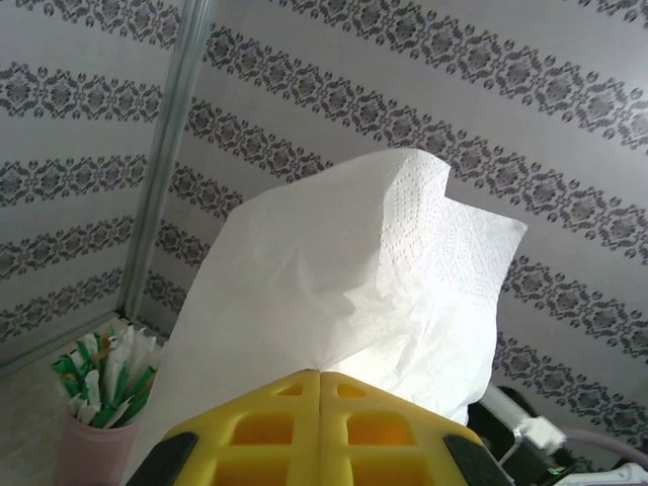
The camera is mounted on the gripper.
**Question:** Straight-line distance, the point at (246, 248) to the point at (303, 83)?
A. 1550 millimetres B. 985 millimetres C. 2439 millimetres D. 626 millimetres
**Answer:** D

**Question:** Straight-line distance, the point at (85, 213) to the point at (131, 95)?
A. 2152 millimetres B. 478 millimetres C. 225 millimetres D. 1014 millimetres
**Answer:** C

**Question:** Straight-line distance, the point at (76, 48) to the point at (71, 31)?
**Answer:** 21 millimetres.

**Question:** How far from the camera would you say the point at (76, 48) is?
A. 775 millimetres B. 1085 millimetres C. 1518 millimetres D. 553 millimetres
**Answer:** D

